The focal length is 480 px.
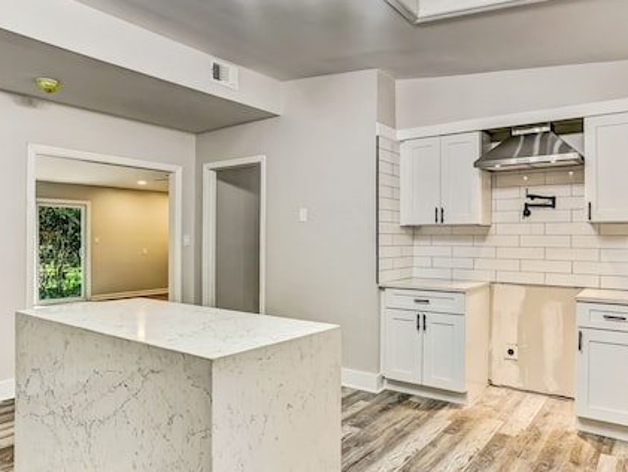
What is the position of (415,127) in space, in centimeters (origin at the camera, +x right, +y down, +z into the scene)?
(89, -94, 403)

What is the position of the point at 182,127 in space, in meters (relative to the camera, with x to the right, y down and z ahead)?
(-1.32, -1.11, 5.03)

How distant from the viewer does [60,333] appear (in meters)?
2.24

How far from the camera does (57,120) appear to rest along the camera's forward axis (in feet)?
14.0

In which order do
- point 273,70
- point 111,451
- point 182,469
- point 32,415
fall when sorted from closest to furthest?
1. point 182,469
2. point 111,451
3. point 32,415
4. point 273,70

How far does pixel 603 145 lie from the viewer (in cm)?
306

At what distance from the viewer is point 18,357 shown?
2531 millimetres

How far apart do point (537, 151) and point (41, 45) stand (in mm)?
3201

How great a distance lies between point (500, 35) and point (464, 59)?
486 mm

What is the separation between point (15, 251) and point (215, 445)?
3231 mm

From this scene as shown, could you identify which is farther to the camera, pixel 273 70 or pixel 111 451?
pixel 273 70

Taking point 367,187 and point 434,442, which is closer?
point 434,442

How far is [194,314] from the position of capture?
7.75ft

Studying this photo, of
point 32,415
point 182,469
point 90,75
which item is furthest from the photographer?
point 90,75

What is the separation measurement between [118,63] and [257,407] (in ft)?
8.31

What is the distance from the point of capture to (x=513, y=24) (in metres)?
2.82

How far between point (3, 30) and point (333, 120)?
2.31 metres

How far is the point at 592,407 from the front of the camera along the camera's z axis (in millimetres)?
2866

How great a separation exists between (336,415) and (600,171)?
245cm

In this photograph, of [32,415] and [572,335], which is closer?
[32,415]

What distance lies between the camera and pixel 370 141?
12.8 ft

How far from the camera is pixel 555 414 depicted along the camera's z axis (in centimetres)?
326

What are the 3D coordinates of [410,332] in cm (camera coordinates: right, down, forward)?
(79, 77, 375)
